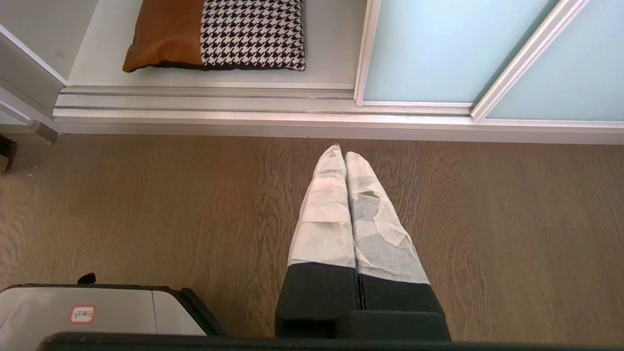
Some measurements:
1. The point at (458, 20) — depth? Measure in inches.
20.2 in
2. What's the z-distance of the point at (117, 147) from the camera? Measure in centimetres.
79.5 cm
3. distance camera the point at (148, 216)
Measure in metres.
0.732 m
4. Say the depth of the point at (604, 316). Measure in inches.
25.8 in
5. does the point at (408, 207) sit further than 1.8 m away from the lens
no
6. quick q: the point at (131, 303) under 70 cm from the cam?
yes
